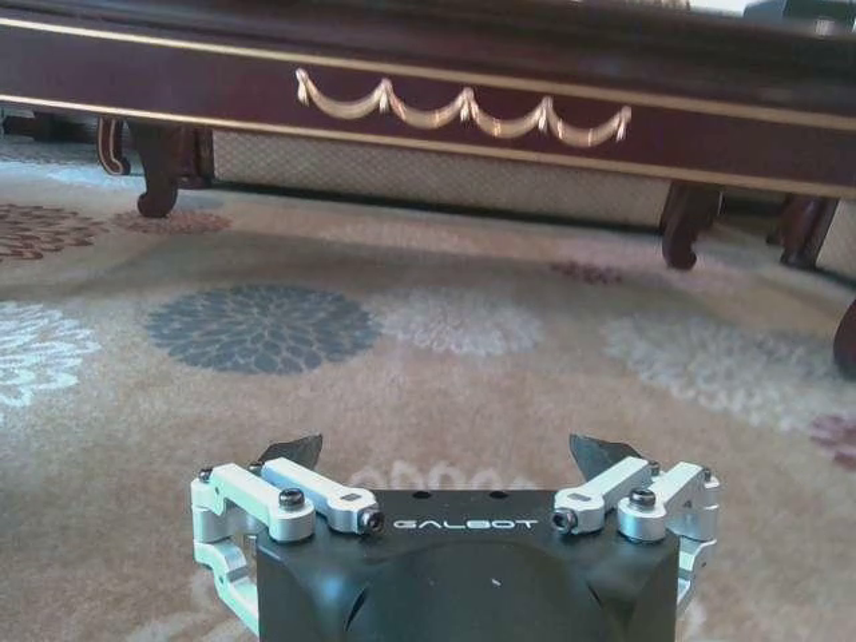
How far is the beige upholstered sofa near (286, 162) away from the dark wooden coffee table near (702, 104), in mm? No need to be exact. 1427 millimetres
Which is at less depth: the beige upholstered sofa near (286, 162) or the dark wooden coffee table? the dark wooden coffee table
